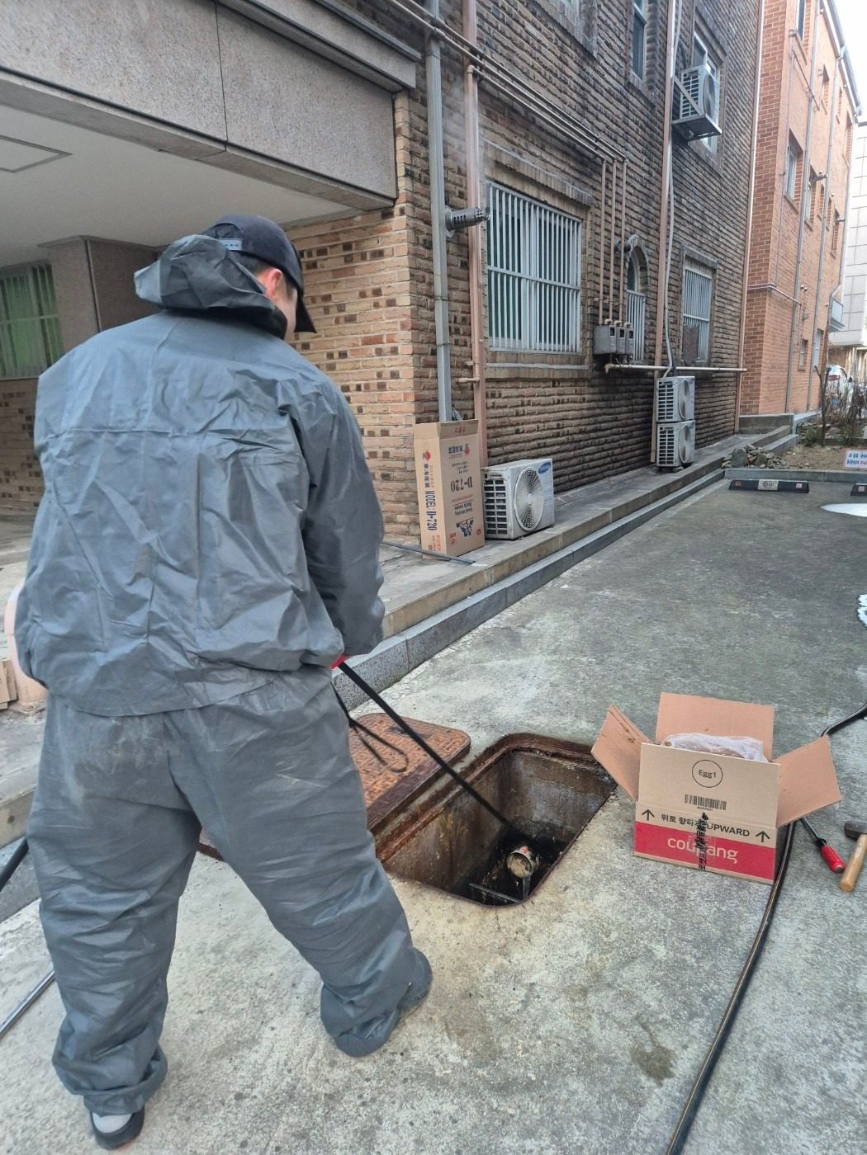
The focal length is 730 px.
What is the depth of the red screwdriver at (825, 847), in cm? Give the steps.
Edge pixels: (801, 820), (842, 872)
Real span across the line of sight ≈ 21.1 cm
Span in pixels = √((842 − 801)² + (872 − 820)²) = 66 px
Depth = focal length × real span / span in pixels = 730 × 21.1 / 66 = 233.4 cm
